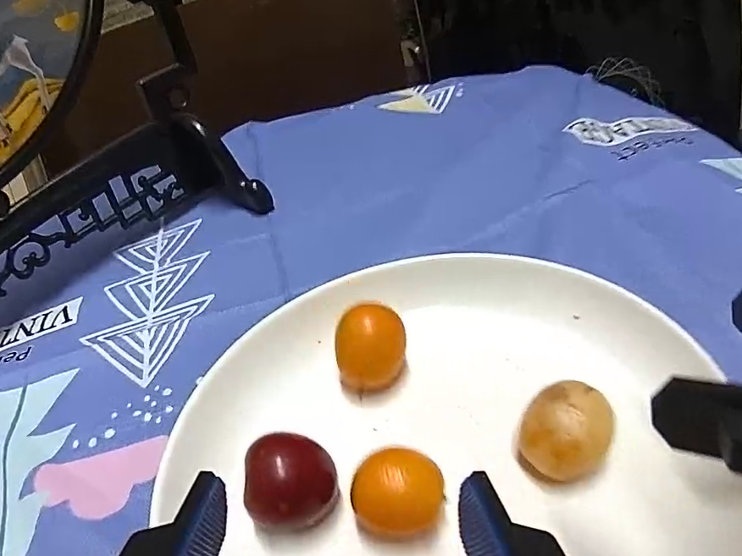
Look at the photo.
Turn the picture upside down. Is the tan fruit located at (567, 431) now to the right or left of the red plum?
(A) right
(B) left
Answer: B
Would a gripper starting at the left edge of the image have more or less risk of hitting the tan fruit located at (567, 431) than one at the right edge?
(A) less
(B) more
Answer: A
